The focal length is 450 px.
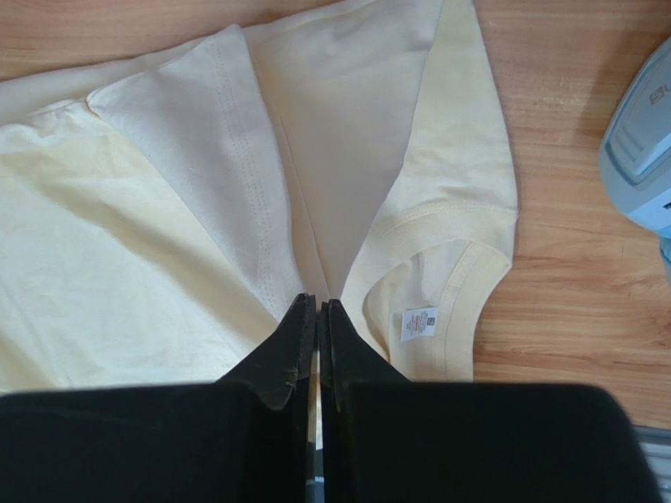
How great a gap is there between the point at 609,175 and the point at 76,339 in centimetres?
46.8

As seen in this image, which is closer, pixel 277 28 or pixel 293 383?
pixel 293 383

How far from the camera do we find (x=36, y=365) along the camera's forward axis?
1.548 ft

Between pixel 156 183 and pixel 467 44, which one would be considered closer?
pixel 467 44

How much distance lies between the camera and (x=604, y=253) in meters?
0.316

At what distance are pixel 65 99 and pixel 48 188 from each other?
0.083m

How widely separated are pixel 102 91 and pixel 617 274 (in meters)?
0.370

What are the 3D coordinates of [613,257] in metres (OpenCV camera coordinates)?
(0.193, 0.004, 0.317)

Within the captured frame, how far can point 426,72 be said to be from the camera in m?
0.266

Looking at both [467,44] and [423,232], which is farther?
[423,232]

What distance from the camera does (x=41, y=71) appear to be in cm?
29.5

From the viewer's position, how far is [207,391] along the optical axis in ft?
0.112

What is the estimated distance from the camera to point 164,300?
39.7 centimetres

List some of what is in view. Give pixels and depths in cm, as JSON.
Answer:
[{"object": "shirt", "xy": [90, 231], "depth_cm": 36.4}, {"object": "labelled collar", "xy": [418, 323], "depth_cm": 37.3}]

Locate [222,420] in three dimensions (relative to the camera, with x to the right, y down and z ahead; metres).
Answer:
(-0.008, 0.013, 0.034)

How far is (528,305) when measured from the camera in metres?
0.349

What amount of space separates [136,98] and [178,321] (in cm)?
21.1

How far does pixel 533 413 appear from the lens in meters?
0.033
